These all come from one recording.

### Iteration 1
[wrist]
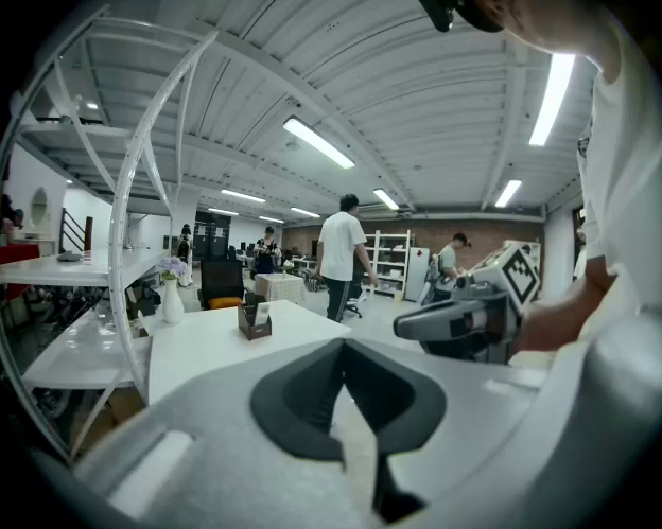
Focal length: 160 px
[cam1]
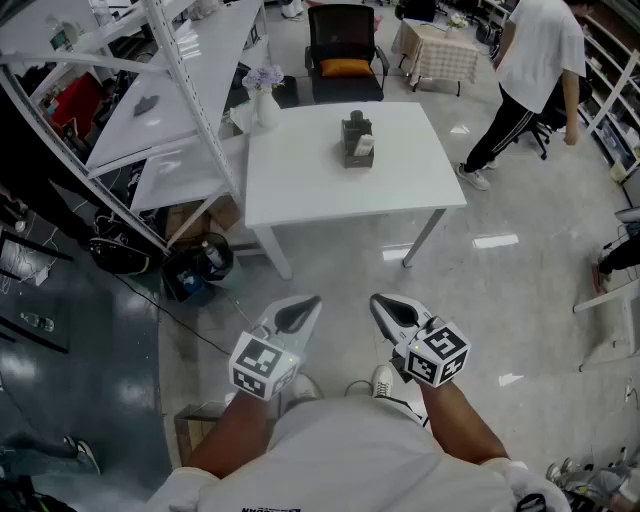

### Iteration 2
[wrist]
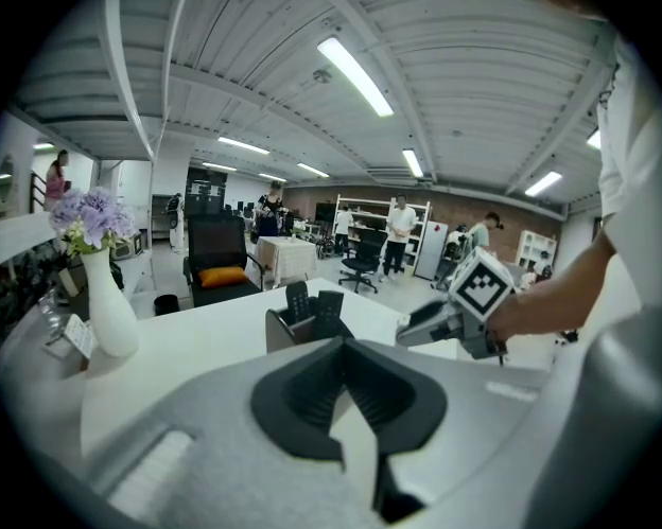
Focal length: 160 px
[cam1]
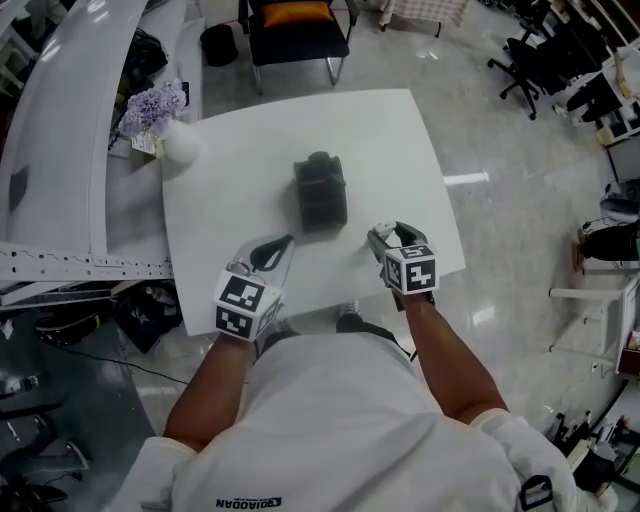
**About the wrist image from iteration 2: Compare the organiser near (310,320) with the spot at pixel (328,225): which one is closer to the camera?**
The organiser near (310,320)

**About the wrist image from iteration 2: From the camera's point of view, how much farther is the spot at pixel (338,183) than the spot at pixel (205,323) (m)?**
Approx. 4.71 m

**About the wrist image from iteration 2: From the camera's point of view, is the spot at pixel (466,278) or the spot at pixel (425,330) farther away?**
The spot at pixel (425,330)

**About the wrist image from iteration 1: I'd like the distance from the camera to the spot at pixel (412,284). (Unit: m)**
Approx. 4.09 m

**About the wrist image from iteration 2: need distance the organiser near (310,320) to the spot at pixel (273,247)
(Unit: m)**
Approx. 1.83 m

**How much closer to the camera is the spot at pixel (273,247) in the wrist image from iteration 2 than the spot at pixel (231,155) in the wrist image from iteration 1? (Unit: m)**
0.33 m

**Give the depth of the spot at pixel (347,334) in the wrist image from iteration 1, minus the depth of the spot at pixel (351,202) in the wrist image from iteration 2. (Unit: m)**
-4.26 m

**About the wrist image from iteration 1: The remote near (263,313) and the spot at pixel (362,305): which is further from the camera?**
The spot at pixel (362,305)

